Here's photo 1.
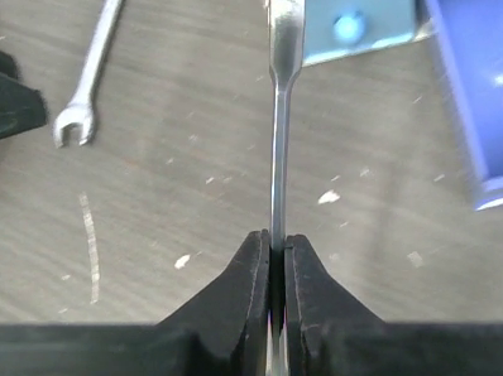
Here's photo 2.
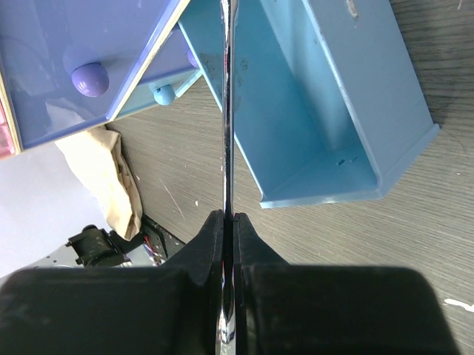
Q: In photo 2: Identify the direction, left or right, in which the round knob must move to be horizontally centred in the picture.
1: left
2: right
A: 2
